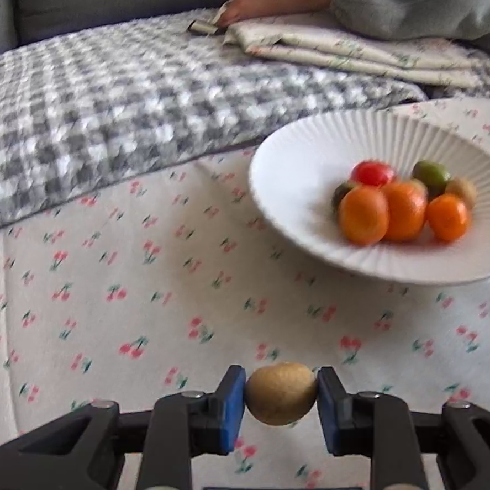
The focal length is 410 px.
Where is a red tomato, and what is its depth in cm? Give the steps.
Pixel: (371, 173)
Edges: (353, 168), (393, 178)
Apparent size = sqrt((393 - 353)**2 + (178 - 168)**2) = 41 px
Actual size ~ 3.3 cm
Depth = focal length * actual size / apparent size = 410 * 3.3 / 41 = 33.0 cm
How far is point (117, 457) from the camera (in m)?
0.08
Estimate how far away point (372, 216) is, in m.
0.25
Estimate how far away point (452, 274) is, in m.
0.23
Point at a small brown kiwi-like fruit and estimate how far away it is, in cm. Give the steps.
Pixel: (279, 392)
Edges: (280, 362), (280, 425)
Apparent size = 425 - 362 = 63 px
Actual size ~ 2.3 cm
Depth = focal length * actual size / apparent size = 410 * 2.3 / 63 = 15.0 cm
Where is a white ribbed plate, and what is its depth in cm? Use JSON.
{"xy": [298, 168], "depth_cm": 31.8}
